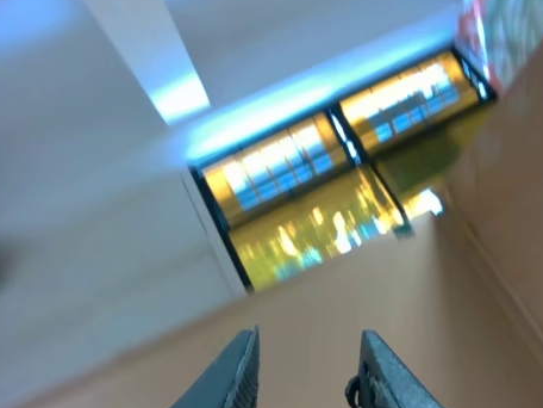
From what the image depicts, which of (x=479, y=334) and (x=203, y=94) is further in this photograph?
(x=203, y=94)

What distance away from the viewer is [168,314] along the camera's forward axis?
2.541m

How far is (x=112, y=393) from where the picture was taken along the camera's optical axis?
0.809 metres

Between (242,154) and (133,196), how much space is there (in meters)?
0.831

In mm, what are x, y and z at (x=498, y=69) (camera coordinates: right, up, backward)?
(1572, 930, -2526)

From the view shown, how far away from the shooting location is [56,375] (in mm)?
2452

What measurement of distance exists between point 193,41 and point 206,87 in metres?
0.327

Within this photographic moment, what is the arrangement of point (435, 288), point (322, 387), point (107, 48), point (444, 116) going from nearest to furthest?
point (322, 387) → point (435, 288) → point (107, 48) → point (444, 116)

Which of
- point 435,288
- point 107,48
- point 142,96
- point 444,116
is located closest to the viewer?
point 435,288

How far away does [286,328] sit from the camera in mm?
832

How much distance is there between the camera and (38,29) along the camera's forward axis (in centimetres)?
189.1

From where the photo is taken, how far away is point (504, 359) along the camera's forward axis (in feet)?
2.547

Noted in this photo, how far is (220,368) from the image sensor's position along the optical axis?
0.072 meters

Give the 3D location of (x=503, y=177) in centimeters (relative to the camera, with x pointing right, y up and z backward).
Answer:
(42.9, 5.0, -67.5)

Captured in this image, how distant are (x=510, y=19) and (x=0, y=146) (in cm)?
307.7

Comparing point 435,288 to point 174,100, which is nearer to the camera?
point 435,288

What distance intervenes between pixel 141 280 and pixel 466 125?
260.1cm

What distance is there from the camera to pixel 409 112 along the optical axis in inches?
113.63

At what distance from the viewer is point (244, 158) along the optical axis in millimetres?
2941

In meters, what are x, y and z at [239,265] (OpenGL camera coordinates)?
(-0.206, -0.416, -2.648)

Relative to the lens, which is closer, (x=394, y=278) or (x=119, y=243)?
(x=394, y=278)

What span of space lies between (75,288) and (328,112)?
215.4cm

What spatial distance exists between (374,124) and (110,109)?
5.916ft
